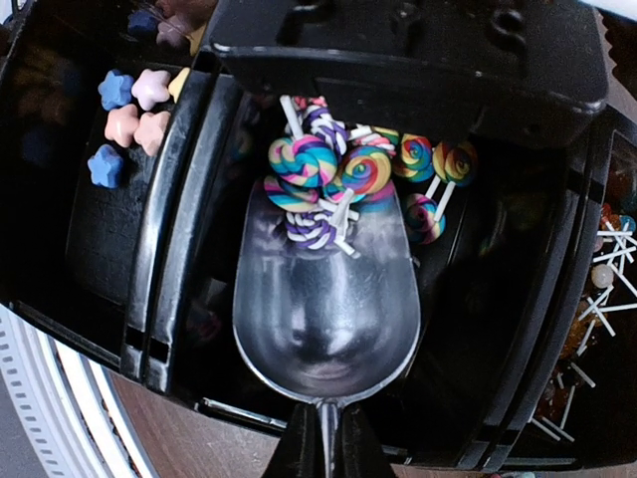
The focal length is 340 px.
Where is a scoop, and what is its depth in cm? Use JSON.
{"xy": [328, 319], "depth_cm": 11.1}
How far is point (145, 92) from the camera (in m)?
0.150
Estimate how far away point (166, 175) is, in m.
0.087
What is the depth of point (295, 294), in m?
0.116
